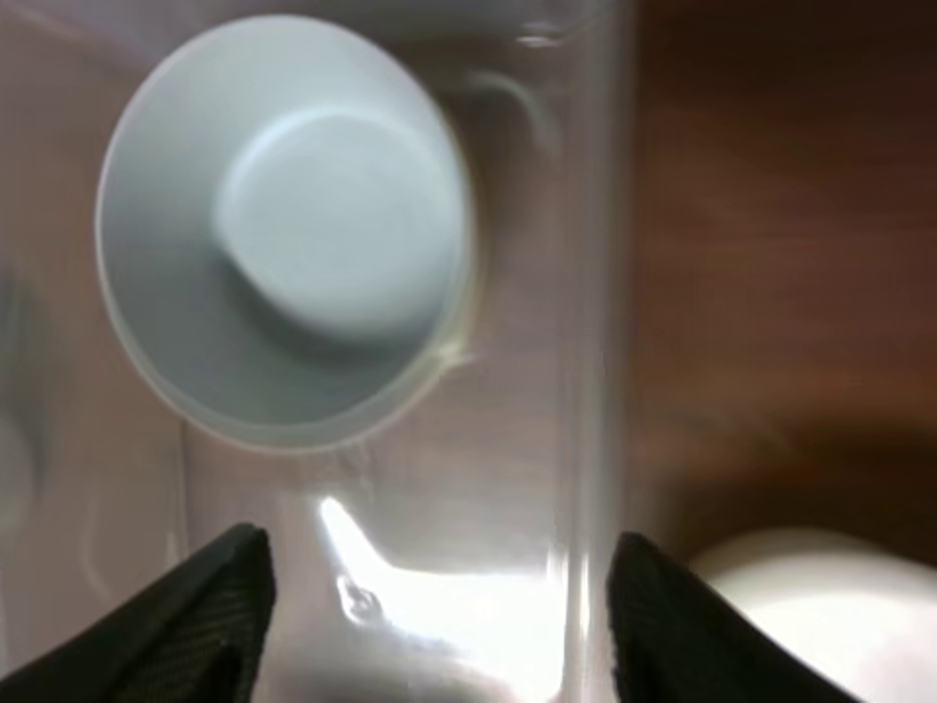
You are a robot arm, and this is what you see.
Could you work out the full three-part move from my fingertips to the white bowl at pixel column 285, row 204?
a: right by 49 mm, up by 28 mm, forward by 135 mm
b: left by 49 mm, up by 28 mm, forward by 135 mm
c: left by 49 mm, down by 28 mm, forward by 135 mm
d: right by 49 mm, down by 28 mm, forward by 135 mm
b
